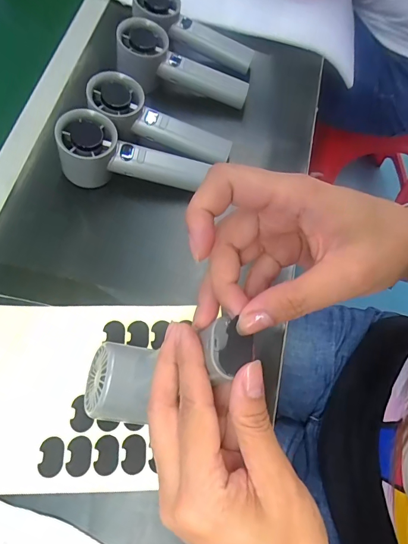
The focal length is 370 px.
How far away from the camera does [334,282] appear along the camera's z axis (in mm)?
170

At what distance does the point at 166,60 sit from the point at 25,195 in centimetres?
22.3

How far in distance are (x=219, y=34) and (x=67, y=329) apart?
39.1 cm

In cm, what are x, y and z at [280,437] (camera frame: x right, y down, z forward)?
(9.2, 20.0, 44.7)

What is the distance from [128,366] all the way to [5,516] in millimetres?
149

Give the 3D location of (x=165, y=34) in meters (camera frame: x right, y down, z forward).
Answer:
(-0.044, -0.269, 0.420)

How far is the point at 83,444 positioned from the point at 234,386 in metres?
0.19

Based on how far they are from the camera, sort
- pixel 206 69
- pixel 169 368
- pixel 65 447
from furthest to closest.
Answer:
pixel 206 69
pixel 65 447
pixel 169 368

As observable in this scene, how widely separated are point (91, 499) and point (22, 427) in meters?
0.08

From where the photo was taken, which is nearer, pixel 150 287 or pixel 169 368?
pixel 169 368

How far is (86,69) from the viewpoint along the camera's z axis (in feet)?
1.56

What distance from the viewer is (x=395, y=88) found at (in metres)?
0.65

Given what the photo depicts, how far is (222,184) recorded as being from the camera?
0.552 ft

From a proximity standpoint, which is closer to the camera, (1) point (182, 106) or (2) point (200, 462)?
(2) point (200, 462)

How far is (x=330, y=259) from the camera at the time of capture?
175 millimetres

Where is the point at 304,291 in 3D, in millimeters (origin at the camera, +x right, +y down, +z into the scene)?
(47, 9, 174)

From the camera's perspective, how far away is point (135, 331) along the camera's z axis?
34.1 cm

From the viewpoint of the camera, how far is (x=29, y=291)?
35.1 centimetres

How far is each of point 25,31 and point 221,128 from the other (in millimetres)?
443

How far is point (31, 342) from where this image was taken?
0.33 m

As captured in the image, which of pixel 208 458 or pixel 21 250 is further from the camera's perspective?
pixel 21 250

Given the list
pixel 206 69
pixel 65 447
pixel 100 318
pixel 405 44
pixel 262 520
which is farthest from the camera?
pixel 405 44

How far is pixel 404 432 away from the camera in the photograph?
0.768 ft
